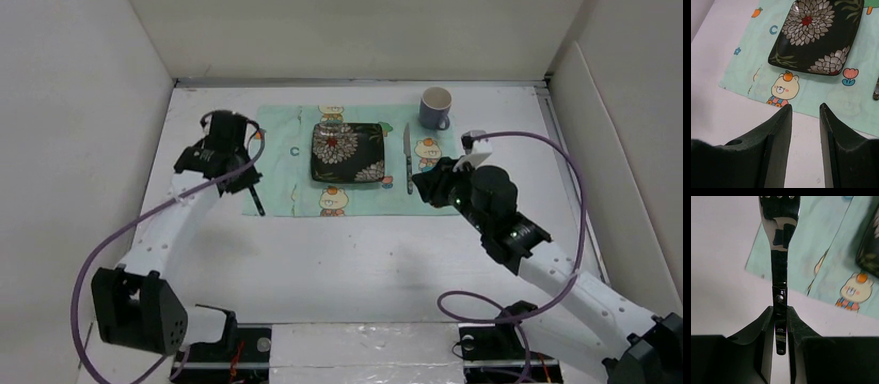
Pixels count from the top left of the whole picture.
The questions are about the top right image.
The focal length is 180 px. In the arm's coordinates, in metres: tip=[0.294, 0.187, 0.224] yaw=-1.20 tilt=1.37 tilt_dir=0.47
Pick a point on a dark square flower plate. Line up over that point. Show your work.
Dark square flower plate: pixel (818, 35)
Spot straight below the gripper: (858, 144)
Offset right in the picture ≈ -0.059 m
Offset up in the picture ≈ 0.242 m
Picture right, in the arm's axes = (cos(yaw), sin(yaw)) = (cos(-1.20), sin(-1.20)) = (0.362, -0.932)
Picture up, in the arm's axes = (-sin(yaw), cos(yaw)) = (0.932, 0.362)
Move = offset right * picture right + offset up * picture up = -0.059 * (0.362, -0.932) + 0.242 * (0.932, 0.362) = (0.204, 0.143) m
Goal = tip + move = (0.294, 0.187) + (0.204, 0.143) = (0.498, 0.330) m
Distance to move = sqrt(0.204^2 + 0.143^2) = 0.249 m
Lined up to begin with (within 0.02 m)? 0.249 >= 0.02, so no
